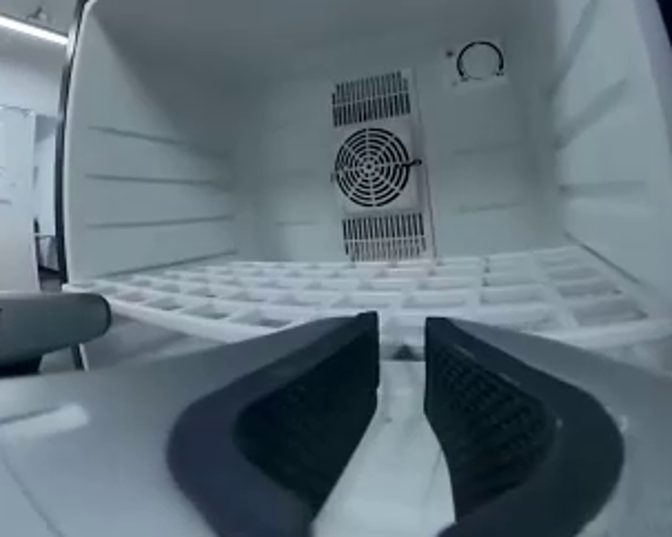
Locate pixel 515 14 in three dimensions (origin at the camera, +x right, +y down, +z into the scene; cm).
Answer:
(15.0, -20.9, 20.1)

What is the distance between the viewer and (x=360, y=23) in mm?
242

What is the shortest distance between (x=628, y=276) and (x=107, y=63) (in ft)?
1.293

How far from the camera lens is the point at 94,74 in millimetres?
228

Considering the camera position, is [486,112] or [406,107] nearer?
[486,112]

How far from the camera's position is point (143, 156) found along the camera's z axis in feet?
0.934

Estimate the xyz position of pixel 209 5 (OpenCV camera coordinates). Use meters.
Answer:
(-0.115, -0.201, 0.214)

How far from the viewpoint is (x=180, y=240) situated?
33.3 cm

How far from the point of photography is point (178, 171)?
1.053ft

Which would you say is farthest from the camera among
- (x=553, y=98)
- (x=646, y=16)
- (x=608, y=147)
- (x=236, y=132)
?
(x=236, y=132)

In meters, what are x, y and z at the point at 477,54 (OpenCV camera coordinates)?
(0.130, -0.194, 0.247)

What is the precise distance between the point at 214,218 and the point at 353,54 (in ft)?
0.762

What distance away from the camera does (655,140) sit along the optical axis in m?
0.075

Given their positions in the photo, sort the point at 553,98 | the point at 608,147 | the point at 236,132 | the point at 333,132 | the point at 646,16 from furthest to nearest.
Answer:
the point at 236,132 → the point at 333,132 → the point at 553,98 → the point at 608,147 → the point at 646,16

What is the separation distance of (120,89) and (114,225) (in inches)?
4.61

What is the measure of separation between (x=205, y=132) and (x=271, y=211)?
0.382 feet

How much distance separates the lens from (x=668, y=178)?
73mm

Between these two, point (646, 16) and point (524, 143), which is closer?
point (646, 16)

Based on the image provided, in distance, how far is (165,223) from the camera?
12.43 inches

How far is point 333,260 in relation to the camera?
1.207 ft

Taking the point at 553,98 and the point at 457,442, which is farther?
the point at 553,98

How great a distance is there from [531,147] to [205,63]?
33.7cm

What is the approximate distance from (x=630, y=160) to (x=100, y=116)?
359mm
